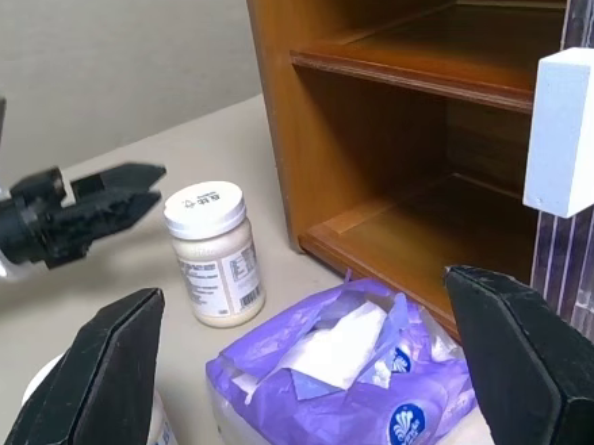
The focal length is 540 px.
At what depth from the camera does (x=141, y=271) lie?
433 millimetres

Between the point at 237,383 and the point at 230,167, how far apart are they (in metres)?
0.408

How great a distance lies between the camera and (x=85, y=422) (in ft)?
0.219

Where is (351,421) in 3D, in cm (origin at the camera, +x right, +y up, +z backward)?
(2.1, -7.8, -20.6)

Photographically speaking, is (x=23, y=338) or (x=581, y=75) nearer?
(x=581, y=75)

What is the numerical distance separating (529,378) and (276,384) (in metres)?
0.152

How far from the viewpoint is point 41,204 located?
32.8 cm

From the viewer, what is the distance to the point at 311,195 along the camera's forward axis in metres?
0.401

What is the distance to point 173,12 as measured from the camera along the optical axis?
856 mm

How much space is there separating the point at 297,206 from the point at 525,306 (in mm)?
314

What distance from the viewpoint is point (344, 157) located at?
40.4 cm

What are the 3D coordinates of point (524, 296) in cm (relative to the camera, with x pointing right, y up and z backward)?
(3.7, -1.2, -9.1)

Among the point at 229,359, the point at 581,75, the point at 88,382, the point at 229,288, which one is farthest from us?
the point at 229,288

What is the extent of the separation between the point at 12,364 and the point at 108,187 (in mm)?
138

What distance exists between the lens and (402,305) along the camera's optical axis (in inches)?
10.35

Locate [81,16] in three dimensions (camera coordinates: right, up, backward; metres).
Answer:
(-0.319, 0.306, -0.772)

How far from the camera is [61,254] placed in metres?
0.341

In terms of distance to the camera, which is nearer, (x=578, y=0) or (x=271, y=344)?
(x=578, y=0)

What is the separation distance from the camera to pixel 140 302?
97 mm

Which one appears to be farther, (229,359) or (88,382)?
(229,359)

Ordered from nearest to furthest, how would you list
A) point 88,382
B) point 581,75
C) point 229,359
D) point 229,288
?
point 88,382 < point 581,75 < point 229,359 < point 229,288

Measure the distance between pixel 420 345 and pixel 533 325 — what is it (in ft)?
0.576

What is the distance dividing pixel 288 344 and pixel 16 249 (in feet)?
0.639
